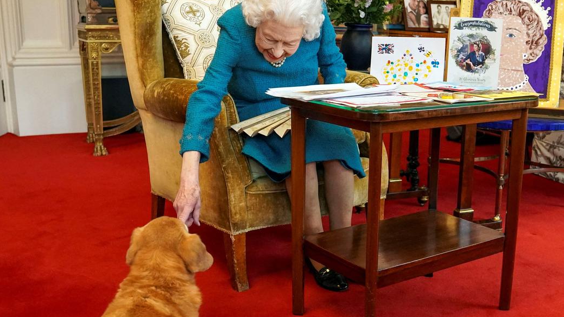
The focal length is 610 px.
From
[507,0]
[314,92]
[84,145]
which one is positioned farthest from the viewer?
[84,145]

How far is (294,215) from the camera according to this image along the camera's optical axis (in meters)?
1.97

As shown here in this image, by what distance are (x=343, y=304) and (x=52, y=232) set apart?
145cm

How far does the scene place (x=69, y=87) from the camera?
4.96 meters

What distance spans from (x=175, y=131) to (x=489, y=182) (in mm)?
2196

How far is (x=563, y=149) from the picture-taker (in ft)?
12.1

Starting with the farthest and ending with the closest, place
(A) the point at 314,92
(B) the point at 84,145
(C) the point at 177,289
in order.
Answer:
(B) the point at 84,145
(A) the point at 314,92
(C) the point at 177,289

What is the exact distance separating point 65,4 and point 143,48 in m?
2.66

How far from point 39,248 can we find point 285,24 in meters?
1.46

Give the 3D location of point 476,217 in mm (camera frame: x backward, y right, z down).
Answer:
(-3099, 1000, 302)

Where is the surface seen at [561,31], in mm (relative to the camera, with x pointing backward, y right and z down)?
(-2879, 1342, -610)

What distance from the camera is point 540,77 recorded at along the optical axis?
296cm

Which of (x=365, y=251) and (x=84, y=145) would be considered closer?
(x=365, y=251)

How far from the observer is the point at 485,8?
295 centimetres

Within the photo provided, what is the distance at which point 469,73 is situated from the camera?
237cm

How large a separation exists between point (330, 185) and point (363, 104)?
591mm

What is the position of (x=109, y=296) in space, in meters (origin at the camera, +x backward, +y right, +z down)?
(-2.15, -0.60, 0.48)

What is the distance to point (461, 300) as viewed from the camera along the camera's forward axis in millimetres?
2133

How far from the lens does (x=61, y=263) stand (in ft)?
8.04

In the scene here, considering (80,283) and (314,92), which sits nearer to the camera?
(314,92)

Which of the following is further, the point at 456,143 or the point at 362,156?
the point at 456,143

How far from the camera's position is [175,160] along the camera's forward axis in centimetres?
241

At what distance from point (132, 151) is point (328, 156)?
2657 millimetres
